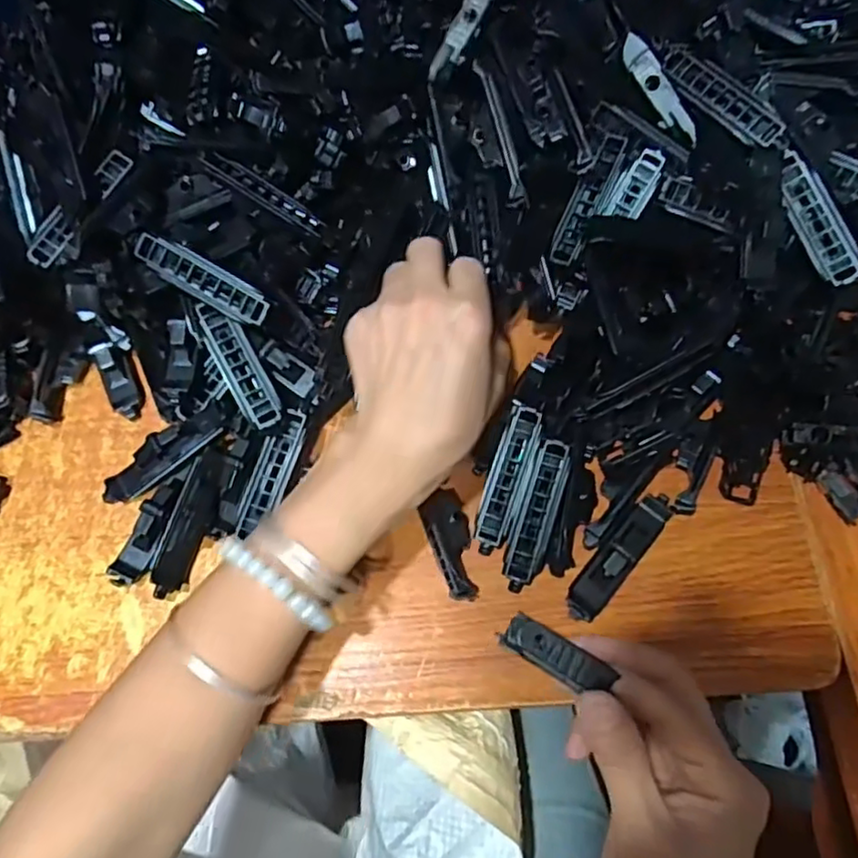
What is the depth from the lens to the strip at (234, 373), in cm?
33.5
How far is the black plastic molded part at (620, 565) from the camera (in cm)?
32.8
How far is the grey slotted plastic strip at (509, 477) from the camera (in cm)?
33.9
